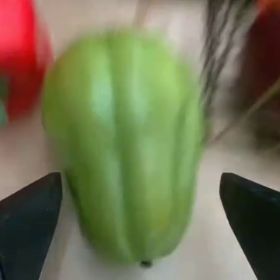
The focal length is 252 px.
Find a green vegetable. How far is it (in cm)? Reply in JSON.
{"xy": [124, 140], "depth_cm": 8.7}
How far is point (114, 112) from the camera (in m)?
0.088
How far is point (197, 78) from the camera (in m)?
0.180
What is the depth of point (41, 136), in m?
0.146
